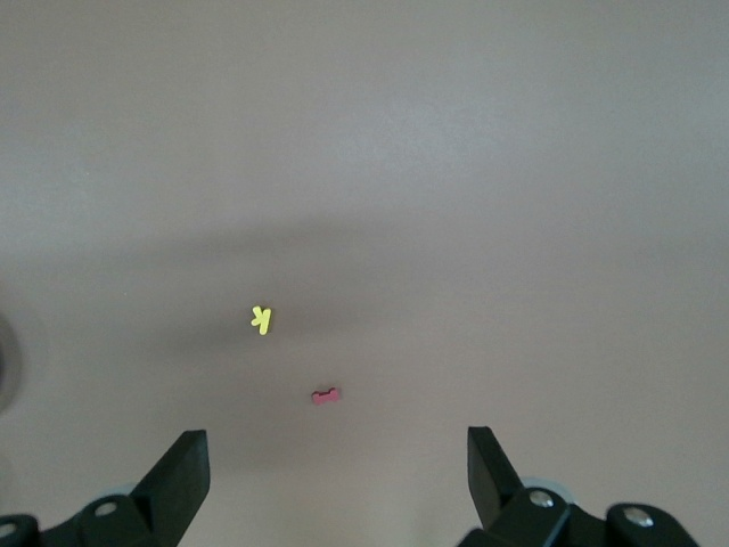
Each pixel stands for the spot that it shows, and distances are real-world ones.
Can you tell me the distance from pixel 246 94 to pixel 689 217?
0.566 m

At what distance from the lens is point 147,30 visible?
48.8 centimetres

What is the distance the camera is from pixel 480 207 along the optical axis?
54.2cm

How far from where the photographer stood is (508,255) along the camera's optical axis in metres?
0.555

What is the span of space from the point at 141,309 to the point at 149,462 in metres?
0.216

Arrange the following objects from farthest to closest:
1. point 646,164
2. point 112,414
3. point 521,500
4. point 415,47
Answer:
point 112,414
point 646,164
point 415,47
point 521,500

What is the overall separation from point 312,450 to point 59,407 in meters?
0.338

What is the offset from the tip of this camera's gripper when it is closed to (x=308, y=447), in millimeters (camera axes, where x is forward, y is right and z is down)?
(435, -69, 174)

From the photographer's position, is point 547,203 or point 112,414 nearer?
point 547,203

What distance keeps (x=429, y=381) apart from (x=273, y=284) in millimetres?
240

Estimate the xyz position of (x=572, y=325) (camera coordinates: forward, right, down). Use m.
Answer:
(0.577, 0.270, 0.066)

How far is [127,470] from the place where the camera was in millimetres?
596

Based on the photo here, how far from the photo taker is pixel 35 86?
496mm

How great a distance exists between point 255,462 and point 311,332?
20.3 centimetres

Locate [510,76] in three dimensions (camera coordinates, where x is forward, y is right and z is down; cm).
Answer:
(51.1, 16.8, -23.2)

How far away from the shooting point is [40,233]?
528mm

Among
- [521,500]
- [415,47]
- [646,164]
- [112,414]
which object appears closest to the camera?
[521,500]

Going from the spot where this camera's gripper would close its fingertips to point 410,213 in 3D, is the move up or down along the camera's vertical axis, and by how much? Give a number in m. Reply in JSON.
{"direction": "up", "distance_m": 0.135}

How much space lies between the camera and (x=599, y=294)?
1.869 feet

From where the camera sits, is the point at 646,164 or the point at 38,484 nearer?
the point at 646,164

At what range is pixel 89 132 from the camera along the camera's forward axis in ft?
1.665

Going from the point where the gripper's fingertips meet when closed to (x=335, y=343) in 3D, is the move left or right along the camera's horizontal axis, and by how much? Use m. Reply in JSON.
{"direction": "left", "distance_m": 0.030}

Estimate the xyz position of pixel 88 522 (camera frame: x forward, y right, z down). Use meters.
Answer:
(0.099, -0.063, 0.056)

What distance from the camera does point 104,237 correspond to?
1.746 ft

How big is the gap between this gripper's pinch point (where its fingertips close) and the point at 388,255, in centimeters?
39.6

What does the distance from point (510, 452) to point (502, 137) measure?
1.391ft

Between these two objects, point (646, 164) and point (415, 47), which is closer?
point (415, 47)
